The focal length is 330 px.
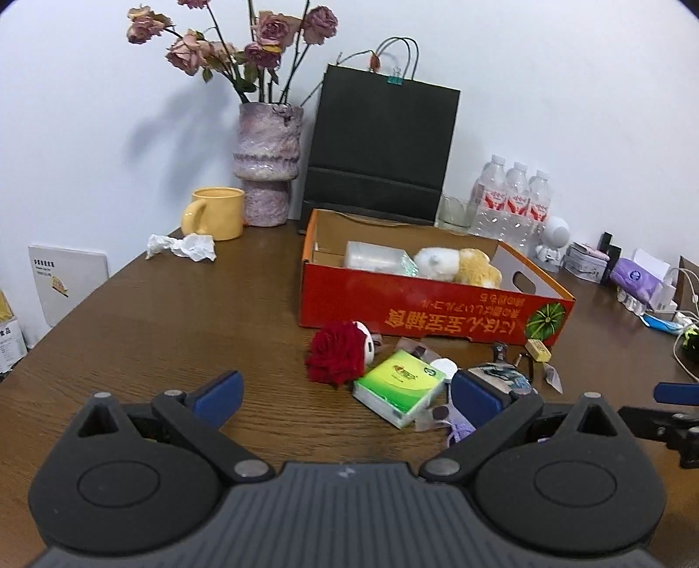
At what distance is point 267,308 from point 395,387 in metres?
0.181

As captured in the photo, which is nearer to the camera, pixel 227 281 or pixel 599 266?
pixel 227 281

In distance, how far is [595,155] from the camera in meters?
0.635

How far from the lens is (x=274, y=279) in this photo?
42.6cm

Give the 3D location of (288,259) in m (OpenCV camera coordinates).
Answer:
(-0.093, -0.051, 0.496)

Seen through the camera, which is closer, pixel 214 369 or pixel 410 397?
pixel 410 397

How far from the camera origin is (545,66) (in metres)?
0.543

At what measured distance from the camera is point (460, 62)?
0.561 meters

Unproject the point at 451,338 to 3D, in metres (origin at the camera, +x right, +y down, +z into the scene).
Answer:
(0.117, 0.052, 0.356)

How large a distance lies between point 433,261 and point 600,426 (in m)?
0.405

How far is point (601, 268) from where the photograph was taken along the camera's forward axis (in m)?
0.692

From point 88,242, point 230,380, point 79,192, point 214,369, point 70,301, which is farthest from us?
point 70,301

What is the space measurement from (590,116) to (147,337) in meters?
1.029

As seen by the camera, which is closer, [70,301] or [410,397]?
[410,397]

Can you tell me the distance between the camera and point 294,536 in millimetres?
41

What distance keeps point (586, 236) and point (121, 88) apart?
131.7 cm

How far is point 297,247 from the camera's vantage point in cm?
54.4

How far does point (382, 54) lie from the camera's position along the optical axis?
559mm

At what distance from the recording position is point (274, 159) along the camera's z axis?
55.2 cm

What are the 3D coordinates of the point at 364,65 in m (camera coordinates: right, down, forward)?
(0.032, -0.466, 0.555)

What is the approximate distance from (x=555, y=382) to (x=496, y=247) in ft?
1.003

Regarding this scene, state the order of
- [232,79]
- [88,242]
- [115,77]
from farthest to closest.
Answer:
[88,242] > [115,77] > [232,79]

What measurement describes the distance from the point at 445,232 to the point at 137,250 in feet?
2.506
